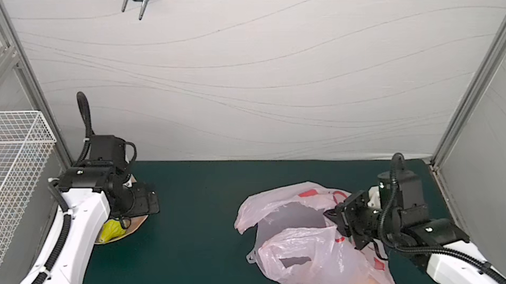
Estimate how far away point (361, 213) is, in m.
0.73
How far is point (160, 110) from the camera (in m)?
1.13
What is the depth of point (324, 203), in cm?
83.6
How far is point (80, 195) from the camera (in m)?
0.57
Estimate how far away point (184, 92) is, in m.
1.08
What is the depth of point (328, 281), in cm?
78.6
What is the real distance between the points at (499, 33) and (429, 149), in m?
0.40
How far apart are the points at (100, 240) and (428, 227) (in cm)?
74.1
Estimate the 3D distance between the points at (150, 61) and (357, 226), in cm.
66.9
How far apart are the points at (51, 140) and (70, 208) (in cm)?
34.8
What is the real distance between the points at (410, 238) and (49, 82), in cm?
97.3
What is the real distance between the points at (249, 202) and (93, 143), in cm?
40.9
